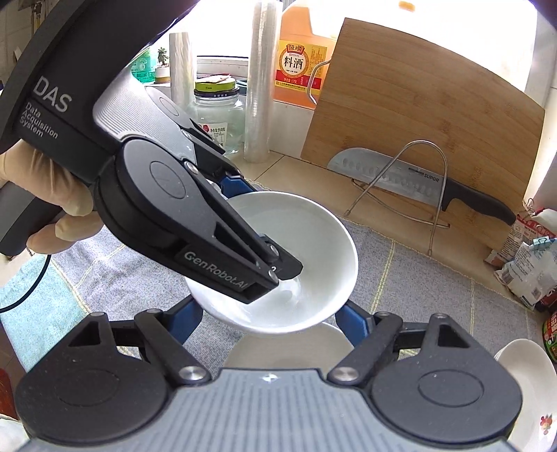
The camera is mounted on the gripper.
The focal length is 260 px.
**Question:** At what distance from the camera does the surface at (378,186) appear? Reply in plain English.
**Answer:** The camera sees the surface at (378,186) at a depth of 33.8 cm.

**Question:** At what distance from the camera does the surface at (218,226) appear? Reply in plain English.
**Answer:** The camera sees the surface at (218,226) at a depth of 10.1 cm.

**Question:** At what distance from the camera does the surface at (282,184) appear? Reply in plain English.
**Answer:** The camera sees the surface at (282,184) at a depth of 41.9 cm.

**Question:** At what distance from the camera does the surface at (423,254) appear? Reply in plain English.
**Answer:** The camera sees the surface at (423,254) at a depth of 32.7 cm.

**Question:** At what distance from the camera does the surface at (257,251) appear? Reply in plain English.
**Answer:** The camera sees the surface at (257,251) at a depth of 11.4 cm.

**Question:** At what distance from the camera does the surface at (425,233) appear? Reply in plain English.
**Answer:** The camera sees the surface at (425,233) at a depth of 36.4 cm.

